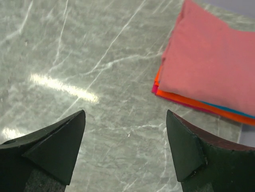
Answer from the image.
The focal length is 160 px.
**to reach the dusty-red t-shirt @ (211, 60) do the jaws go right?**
yes

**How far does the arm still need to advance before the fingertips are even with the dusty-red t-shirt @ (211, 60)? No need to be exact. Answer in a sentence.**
Projected onto the approach axis, the distance from the fingertips to the dusty-red t-shirt @ (211, 60) comes to 18 centimeters.

